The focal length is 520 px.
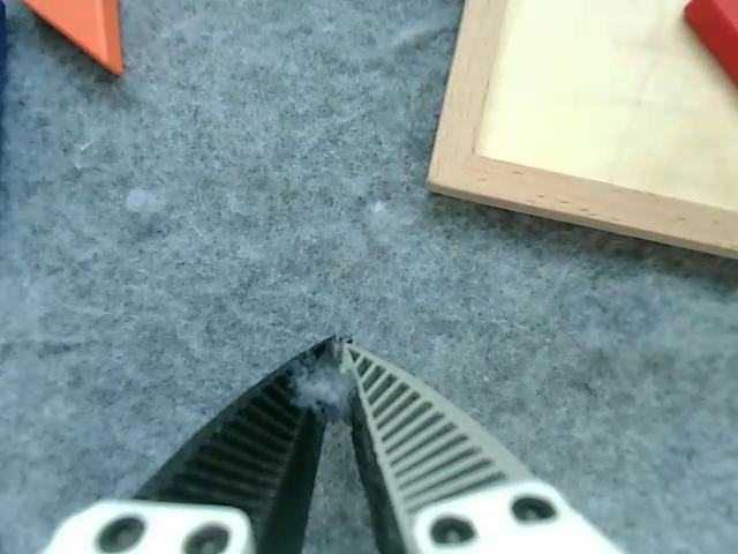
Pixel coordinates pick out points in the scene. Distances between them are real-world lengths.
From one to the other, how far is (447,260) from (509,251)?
0.051ft

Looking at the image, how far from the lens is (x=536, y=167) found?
13.1cm

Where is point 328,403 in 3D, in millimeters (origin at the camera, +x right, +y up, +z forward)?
(-9, -27, 112)

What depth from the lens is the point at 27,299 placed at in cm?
13.6

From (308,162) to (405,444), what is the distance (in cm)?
7.8

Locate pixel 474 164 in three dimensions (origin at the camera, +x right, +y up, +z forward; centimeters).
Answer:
(2.6, 2.8, 12.6)

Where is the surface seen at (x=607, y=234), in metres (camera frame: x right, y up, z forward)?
(0.060, 0.011, 0.132)

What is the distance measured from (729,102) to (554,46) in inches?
1.81

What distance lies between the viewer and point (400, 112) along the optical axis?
0.14 metres

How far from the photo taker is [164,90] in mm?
138

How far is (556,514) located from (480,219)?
0.08 metres

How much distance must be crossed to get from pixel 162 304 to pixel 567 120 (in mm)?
113

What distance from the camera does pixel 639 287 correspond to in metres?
0.13

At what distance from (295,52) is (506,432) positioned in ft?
0.37

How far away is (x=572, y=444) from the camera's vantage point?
12.9cm

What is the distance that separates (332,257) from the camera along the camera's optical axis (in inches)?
5.27

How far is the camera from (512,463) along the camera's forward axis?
0.08 metres

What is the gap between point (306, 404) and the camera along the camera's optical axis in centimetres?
11.1
